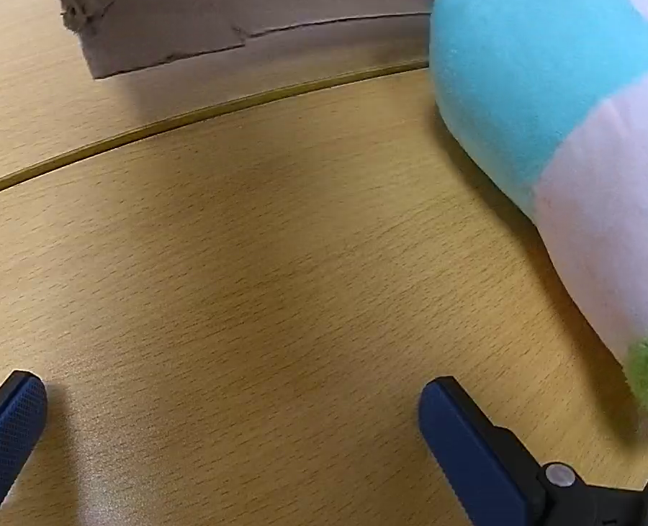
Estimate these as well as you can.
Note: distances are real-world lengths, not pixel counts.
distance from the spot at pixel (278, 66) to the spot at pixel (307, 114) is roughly 3.9 centimetres
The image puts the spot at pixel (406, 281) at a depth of 15.7 centimetres.
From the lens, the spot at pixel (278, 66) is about 21.5 centimetres away.
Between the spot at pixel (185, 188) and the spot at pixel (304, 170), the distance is 4.9 centimetres.
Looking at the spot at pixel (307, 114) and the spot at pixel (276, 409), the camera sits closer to the spot at pixel (276, 409).
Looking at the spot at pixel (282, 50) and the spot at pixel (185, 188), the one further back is the spot at pixel (282, 50).
